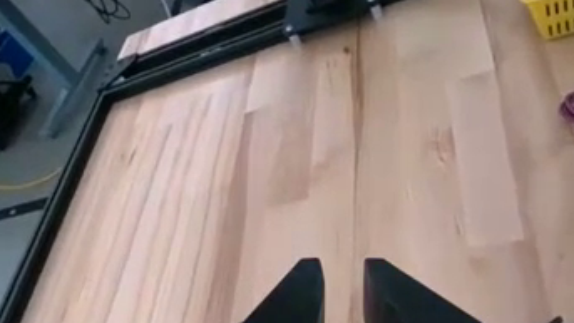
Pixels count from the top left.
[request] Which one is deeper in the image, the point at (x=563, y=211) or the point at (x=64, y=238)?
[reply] The point at (x=64, y=238).
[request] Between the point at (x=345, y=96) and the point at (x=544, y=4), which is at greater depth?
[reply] The point at (x=345, y=96).
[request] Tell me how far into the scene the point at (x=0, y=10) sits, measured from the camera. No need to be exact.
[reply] 2.82 m.
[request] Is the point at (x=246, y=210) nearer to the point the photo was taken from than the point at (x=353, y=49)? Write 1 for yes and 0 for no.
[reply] 1
